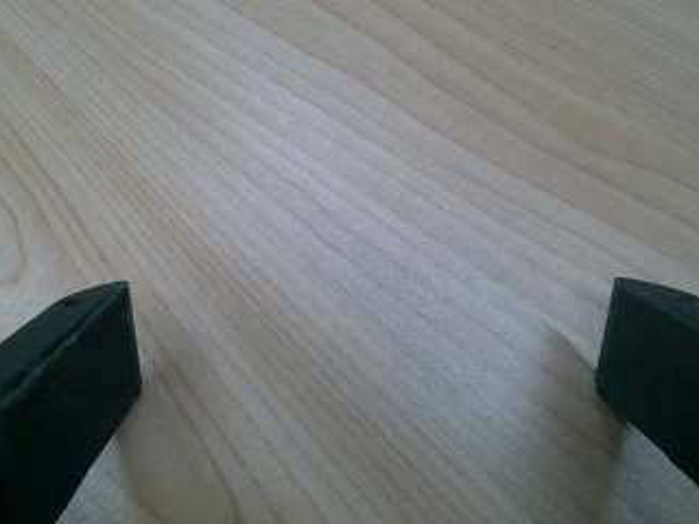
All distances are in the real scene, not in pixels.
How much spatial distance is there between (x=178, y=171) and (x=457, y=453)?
0.369 ft

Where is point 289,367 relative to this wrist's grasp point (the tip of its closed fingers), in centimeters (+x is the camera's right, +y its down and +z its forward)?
(-1.7, 2.0, 0.6)

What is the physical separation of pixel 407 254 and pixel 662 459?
0.255 ft

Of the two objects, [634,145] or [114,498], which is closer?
[114,498]

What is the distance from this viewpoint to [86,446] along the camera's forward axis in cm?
7.0

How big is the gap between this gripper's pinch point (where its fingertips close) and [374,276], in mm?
20

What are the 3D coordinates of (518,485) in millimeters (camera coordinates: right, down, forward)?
(38, 51, 110)

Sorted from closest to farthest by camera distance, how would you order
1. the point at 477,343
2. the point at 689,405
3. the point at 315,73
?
the point at 689,405
the point at 477,343
the point at 315,73

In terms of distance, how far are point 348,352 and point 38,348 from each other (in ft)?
0.241

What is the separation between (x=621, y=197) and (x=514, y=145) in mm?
35

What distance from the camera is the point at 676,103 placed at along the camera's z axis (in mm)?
168

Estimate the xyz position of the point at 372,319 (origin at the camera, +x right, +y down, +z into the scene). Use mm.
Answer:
(6, 15, 126)

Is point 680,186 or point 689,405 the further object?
point 680,186

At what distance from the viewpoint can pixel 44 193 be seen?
0.457 feet

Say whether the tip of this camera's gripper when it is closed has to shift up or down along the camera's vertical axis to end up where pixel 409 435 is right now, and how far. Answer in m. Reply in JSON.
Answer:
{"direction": "down", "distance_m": 0.035}

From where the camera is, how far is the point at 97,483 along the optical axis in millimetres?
87

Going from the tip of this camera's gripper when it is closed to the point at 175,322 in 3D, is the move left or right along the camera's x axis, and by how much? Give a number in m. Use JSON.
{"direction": "left", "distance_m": 0.048}

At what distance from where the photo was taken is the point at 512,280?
0.436ft

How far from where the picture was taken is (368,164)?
0.491 feet

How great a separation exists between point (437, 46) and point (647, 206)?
0.292 feet

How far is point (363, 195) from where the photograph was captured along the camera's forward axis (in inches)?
5.67

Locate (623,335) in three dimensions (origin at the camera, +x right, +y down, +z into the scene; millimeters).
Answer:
(50, 13, 89)

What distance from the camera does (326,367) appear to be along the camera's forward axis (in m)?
0.119

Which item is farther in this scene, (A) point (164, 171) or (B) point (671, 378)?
(A) point (164, 171)

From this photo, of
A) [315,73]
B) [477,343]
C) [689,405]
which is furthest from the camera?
[315,73]

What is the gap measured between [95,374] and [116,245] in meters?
0.070

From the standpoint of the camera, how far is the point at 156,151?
0.486ft
